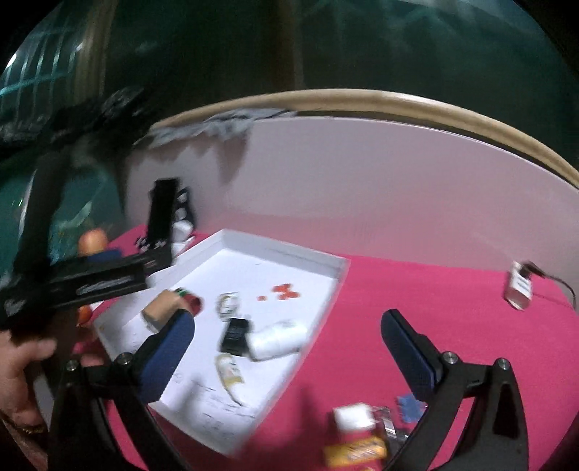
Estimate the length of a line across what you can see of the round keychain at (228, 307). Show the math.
Real size ≈ 3.3 cm
Endpoints: (215, 307), (239, 307)
Size in pixels = 239 − 215 = 24 px
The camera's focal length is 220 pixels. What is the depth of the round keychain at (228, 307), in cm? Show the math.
Distance from the camera = focal length × real size ÷ size in pixels = 220 × 3.3 ÷ 24 = 30.2 cm
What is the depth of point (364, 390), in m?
0.187
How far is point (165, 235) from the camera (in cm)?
41.3
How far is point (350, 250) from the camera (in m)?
0.419
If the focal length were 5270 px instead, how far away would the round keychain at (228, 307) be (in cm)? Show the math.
Distance from the camera = focal length × real size ÷ size in pixels = 5270 × 3.3 ÷ 24 = 724.6 cm
